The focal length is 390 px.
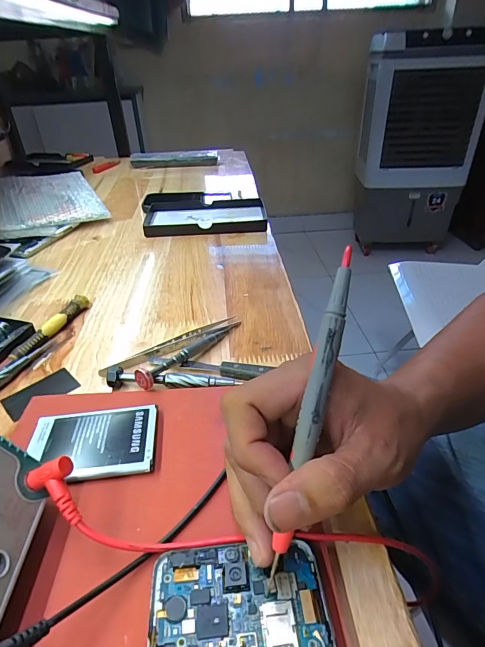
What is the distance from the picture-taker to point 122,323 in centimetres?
38.5

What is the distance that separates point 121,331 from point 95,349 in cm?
3.2

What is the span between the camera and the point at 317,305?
175.6 cm

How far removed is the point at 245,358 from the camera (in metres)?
0.336

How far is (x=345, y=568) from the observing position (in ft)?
0.645

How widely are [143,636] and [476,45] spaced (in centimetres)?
234.3

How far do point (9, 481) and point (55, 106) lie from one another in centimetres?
198.9

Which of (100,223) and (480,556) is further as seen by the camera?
(100,223)

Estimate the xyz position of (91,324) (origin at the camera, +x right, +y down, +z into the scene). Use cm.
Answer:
(-14.8, 0.1, 38.3)

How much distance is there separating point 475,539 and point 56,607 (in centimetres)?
37.5

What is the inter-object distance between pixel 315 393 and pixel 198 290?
278 mm

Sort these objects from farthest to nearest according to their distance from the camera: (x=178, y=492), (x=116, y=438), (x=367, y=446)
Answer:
(x=116, y=438) → (x=178, y=492) → (x=367, y=446)

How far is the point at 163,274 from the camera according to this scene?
0.465 m

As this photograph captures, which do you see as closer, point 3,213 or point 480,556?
point 480,556

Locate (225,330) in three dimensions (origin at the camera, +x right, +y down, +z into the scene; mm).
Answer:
(-16, 6, 363)

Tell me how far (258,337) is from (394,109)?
197.7 cm

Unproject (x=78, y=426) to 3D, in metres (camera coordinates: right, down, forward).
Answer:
(-0.108, 0.068, 0.258)

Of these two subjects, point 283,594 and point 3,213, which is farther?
point 3,213

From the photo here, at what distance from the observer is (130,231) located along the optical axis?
581mm

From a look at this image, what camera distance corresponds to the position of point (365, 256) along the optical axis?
2349 mm

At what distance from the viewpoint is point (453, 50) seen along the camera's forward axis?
1.745m

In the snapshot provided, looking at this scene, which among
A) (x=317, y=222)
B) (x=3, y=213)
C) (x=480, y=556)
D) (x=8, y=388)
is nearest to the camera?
(x=8, y=388)

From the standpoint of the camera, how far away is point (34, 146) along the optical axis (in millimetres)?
2022
